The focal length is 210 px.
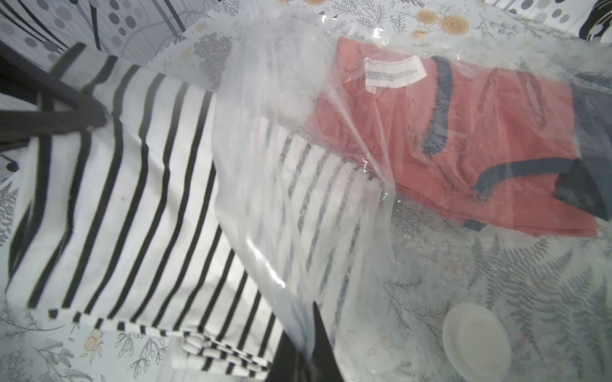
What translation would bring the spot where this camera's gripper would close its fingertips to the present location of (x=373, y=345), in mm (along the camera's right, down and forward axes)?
(60, 75, 92)

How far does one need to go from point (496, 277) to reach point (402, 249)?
3.42 inches

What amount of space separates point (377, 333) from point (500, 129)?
228 mm

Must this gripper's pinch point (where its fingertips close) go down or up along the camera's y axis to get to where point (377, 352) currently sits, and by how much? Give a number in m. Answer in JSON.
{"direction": "down", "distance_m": 0.080}

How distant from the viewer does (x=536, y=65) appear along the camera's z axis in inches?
11.10

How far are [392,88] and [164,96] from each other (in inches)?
9.02

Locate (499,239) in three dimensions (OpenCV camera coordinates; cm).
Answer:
(19.3, 4.5, 21.0)

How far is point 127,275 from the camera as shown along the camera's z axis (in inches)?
5.41

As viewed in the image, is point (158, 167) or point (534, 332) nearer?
point (158, 167)

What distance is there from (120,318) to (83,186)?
8.8cm

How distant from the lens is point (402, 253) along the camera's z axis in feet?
0.689

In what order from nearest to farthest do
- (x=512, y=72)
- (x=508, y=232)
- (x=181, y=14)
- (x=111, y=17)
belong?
(x=508, y=232) → (x=512, y=72) → (x=111, y=17) → (x=181, y=14)

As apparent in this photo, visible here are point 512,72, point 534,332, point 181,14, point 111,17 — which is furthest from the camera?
point 181,14

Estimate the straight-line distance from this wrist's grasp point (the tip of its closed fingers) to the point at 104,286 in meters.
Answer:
0.131

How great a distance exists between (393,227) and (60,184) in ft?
0.815

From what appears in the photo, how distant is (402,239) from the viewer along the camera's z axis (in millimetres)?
214

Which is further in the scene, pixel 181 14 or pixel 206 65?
pixel 181 14

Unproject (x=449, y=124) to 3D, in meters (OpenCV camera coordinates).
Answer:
(0.155, -0.066, 0.226)

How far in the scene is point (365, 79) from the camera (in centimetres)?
26.0

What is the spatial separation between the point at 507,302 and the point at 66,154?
343 mm

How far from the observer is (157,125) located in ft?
0.468

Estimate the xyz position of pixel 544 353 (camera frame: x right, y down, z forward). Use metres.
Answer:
(0.203, 0.128, 0.180)

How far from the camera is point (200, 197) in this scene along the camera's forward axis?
15.3cm

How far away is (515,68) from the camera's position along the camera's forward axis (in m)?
0.282

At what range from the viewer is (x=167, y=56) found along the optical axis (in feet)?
1.050

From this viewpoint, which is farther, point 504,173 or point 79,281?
point 504,173

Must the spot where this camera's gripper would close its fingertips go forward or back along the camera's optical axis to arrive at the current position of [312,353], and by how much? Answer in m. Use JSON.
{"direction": "back", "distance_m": 0.030}
